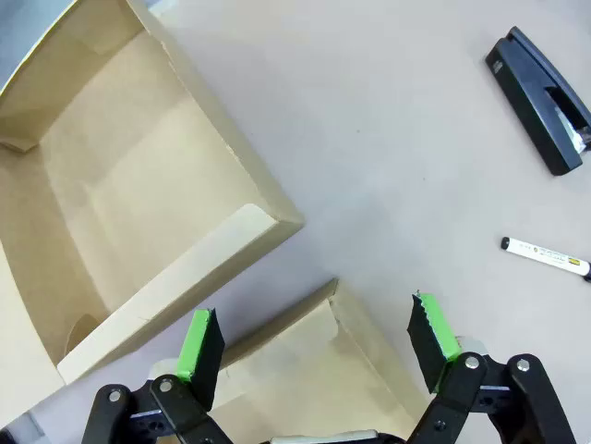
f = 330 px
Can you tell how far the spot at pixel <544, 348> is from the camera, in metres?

0.214 metres

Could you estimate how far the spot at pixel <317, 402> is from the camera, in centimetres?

23.5 centimetres

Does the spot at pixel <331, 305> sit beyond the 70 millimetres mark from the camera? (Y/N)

Y

